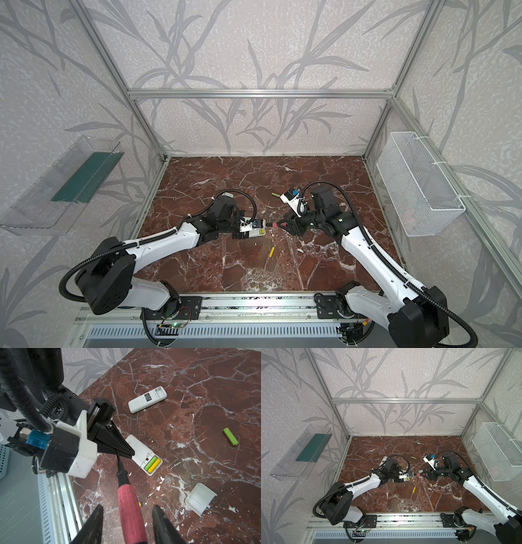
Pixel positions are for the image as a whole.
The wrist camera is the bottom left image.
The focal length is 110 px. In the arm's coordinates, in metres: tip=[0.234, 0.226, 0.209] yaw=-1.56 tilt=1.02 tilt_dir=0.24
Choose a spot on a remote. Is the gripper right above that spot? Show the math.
Remote: pixel (138, 448)
Spot straight below the gripper: (125, 509)
Gap right in the picture: about -0.021 m (measured in the arm's xy plane; from this camera angle, the point appears right of the landing spot)
Gap up in the picture: about 0.152 m
Picture right, in the arm's axes = (cos(yaw), sin(yaw)) = (cos(-1.56), sin(-1.56)) = (0.011, -1.000)
Picture up, in the arm's axes = (-sin(yaw), cos(yaw)) = (1.000, 0.011)
Move = gap right * picture right + gap up * picture up = -0.021 * (0.011, -1.000) + 0.152 * (1.000, 0.011) = (0.152, 0.023) m
Target = tip + move = (0.234, 0.226) + (0.152, 0.023) = (0.386, 0.249) m
Distance to move = sqrt(0.152^2 + 0.023^2) = 0.154 m
Lined up (within 0.02 m)? 0.154 >= 0.02, so no
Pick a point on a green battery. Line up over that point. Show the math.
Green battery: pixel (230, 436)
Spot straight below the gripper: (125, 509)
Gap right in the picture: about 0.199 m
Gap up in the picture: about 0.143 m
Picture right, in the arm's axes = (cos(yaw), sin(yaw)) = (cos(-1.56), sin(-1.56)) = (0.011, -1.000)
Picture up, in the arm's axes = (-sin(yaw), cos(yaw)) = (1.000, 0.011)
Move = gap right * picture right + gap up * picture up = 0.199 * (0.011, -1.000) + 0.143 * (1.000, 0.011) = (0.145, -0.197) m
Target = tip + move = (0.234, 0.226) + (0.145, -0.197) = (0.379, 0.029) m
Distance to move = sqrt(0.145^2 + (-0.197)^2) = 0.245 m
Lined up to begin with (within 0.02 m)? 0.245 >= 0.02, so no
